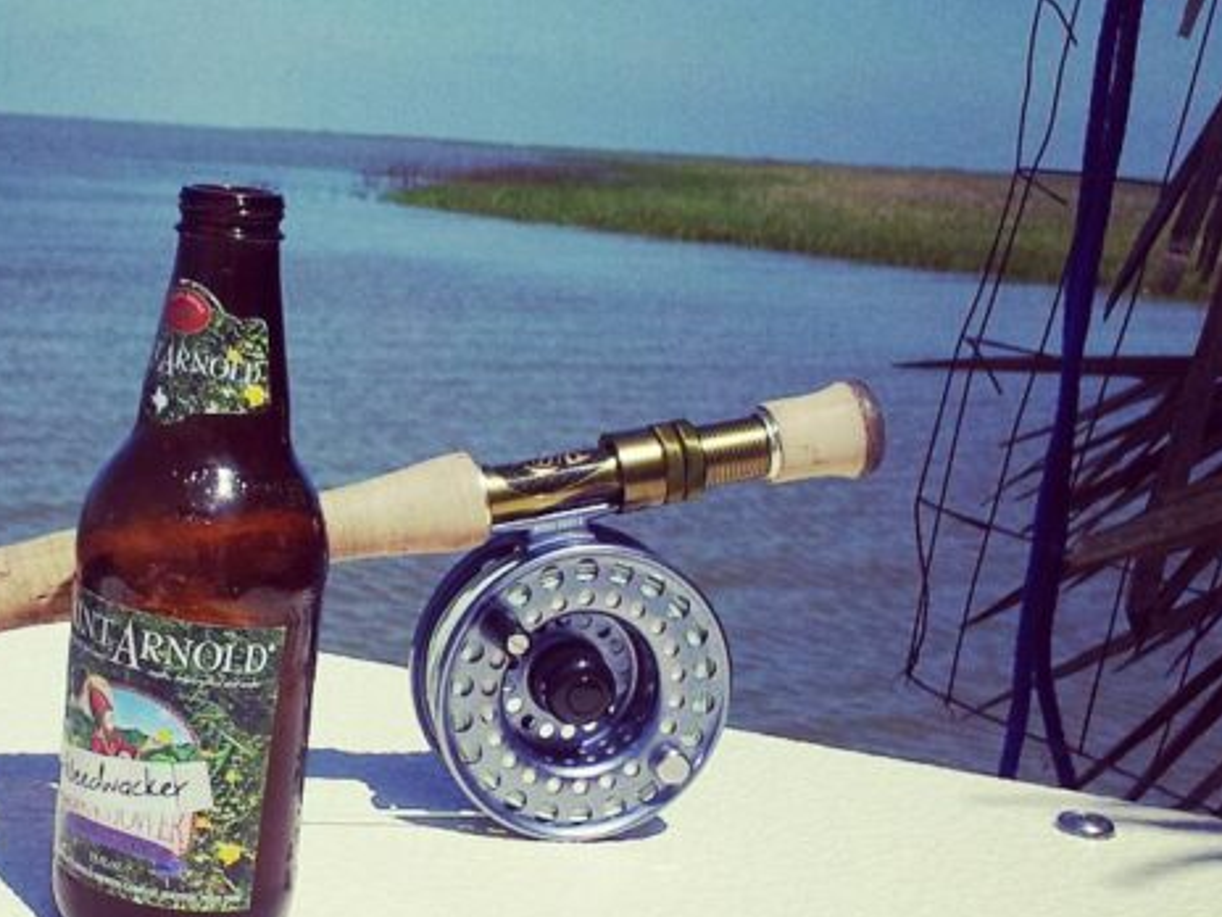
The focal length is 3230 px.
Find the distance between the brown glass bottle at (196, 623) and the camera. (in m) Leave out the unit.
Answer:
0.912
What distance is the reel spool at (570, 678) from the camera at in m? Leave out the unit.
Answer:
1.061
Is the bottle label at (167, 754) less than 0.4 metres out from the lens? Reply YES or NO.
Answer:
NO
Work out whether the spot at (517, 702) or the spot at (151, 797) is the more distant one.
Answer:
spot at (517, 702)
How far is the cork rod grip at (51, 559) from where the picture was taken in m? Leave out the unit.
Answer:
1.019
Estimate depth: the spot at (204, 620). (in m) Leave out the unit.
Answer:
0.924
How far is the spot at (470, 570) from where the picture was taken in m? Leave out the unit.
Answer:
1.045
